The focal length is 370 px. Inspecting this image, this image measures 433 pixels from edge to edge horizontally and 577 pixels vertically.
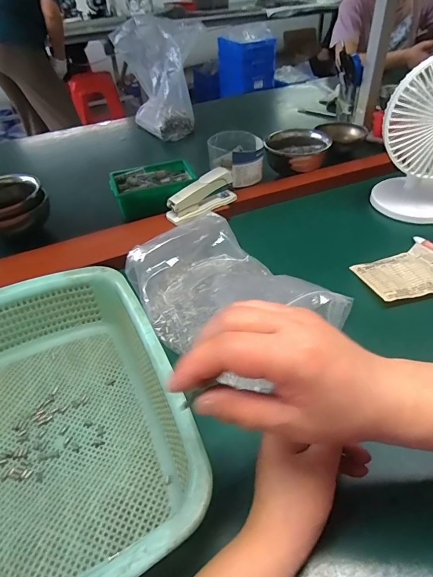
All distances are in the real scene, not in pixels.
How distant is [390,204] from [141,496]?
1.856ft

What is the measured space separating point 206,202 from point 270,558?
48.7cm

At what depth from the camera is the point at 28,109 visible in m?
2.05

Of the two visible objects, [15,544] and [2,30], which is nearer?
[15,544]

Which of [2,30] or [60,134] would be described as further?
[2,30]

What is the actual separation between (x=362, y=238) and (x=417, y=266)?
0.26 m

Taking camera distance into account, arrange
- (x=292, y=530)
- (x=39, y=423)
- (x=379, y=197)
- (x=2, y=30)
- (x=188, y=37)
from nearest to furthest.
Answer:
(x=292, y=530) → (x=39, y=423) → (x=379, y=197) → (x=188, y=37) → (x=2, y=30)

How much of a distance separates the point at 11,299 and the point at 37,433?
136 mm

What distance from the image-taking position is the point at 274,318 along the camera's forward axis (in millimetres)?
206

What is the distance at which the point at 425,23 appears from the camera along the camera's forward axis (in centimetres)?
139.9

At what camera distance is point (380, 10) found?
2.445 ft

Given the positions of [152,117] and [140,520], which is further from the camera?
[152,117]

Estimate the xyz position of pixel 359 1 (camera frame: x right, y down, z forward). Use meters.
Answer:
(0.494, -0.991, 1.290)

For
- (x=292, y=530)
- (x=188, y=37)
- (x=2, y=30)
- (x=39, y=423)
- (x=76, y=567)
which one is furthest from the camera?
(x=2, y=30)

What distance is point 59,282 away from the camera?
15.78 inches

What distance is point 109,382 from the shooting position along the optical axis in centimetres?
39.5

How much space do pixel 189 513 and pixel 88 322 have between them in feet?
0.87

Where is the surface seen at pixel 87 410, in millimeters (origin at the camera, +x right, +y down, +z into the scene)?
(-130, 122, 375)

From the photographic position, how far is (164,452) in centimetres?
33.1

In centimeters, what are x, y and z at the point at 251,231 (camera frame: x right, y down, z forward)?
(7.4, -12.1, 78.6)

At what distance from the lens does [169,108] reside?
2.987 ft

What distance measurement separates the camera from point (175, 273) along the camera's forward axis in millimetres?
504
